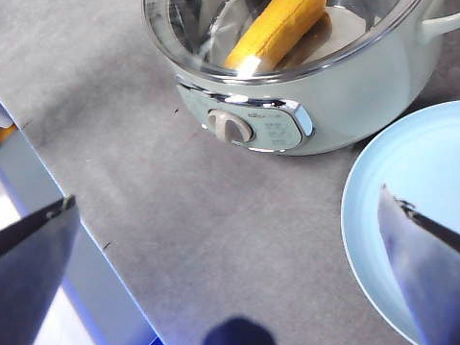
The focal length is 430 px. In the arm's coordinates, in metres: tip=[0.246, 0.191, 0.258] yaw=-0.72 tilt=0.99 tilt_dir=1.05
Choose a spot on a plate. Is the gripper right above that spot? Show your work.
Plate: at (456, 158)
Going straight down, the gripper lands at: (320, 333)
Gap right in the picture ≈ 0.124 m
Gap up in the picture ≈ 0.124 m
Picture right, in the arm's axes = (cos(yaw), sin(yaw)) = (cos(-0.72), sin(-0.72)) = (0.752, -0.659)
Picture up, in the arm's axes = (-sin(yaw), cos(yaw)) = (0.659, 0.752)
Move = gap right * picture right + gap up * picture up = 0.124 * (0.752, -0.659) + 0.124 * (0.659, 0.752) = (0.175, 0.012) m
Goal = tip + move = (0.246, 0.191) + (0.175, 0.012) = (0.421, 0.203) m
Length of the move = sqrt(0.175^2 + 0.012^2) = 0.175 m
Lined up (within 0.02 m)? 0.175 >= 0.02, so no
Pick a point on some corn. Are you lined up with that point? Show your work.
Corn: at (300, 2)
Going straight down, the gripper lands at: (320, 333)
Gap right in the picture ≈ 0.020 m, after correcting for the viewing angle (in raw pixels, the point is left of the landing spot)
Gap up in the picture ≈ 0.247 m
Picture right, in the arm's axes = (cos(yaw), sin(yaw)) = (cos(-0.72), sin(-0.72)) = (0.752, -0.659)
Picture up, in the arm's axes = (-sin(yaw), cos(yaw)) = (0.659, 0.752)
Move = gap right * picture right + gap up * picture up = 0.020 * (0.752, -0.659) + 0.247 * (0.659, 0.752) = (0.178, 0.173) m
Goal = tip + move = (0.246, 0.191) + (0.178, 0.173) = (0.424, 0.364) m
Length of the move = sqrt(0.178^2 + 0.173^2) = 0.248 m
Lined up (within 0.02 m)? 0.248 >= 0.02, so no
